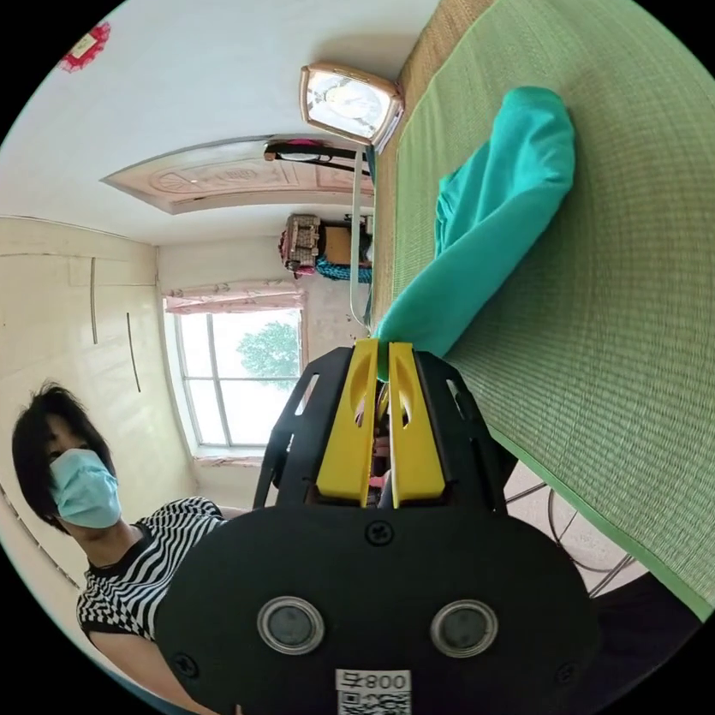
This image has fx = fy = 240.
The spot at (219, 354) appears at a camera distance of 318.5 centimetres.
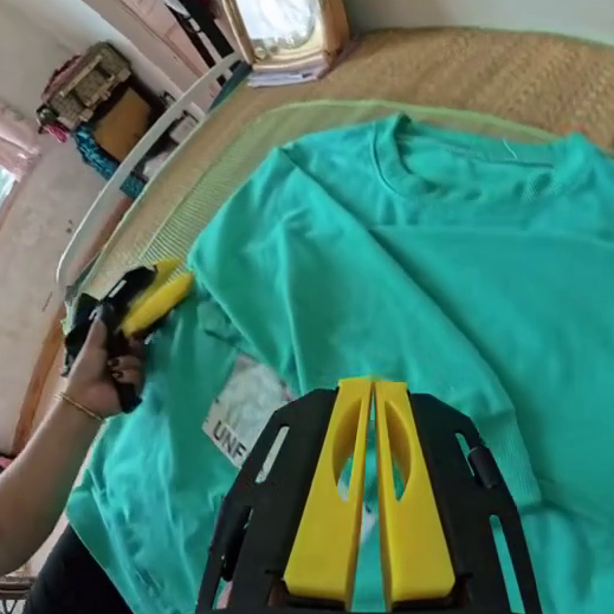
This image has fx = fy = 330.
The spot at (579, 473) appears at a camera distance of 14.2 centimetres.
